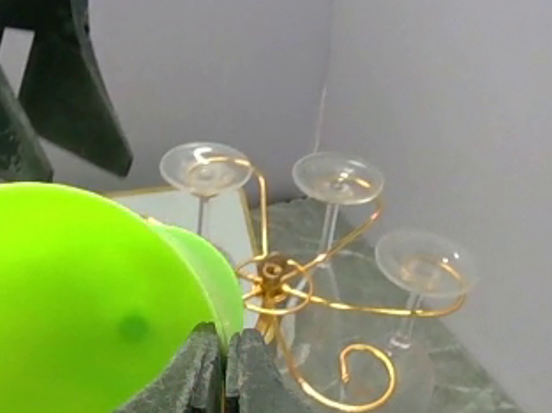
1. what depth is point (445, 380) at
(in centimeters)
Roughly 82.9 cm from the viewpoint.
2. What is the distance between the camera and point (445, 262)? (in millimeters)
I'd estimate 465 mm.
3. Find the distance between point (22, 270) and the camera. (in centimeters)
I'd say 16.2 cm.
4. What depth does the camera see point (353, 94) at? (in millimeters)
Somewhere near 980 mm.
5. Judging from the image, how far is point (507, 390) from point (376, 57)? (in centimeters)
Close to 44.8 cm.
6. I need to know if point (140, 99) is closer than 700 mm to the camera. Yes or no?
No.
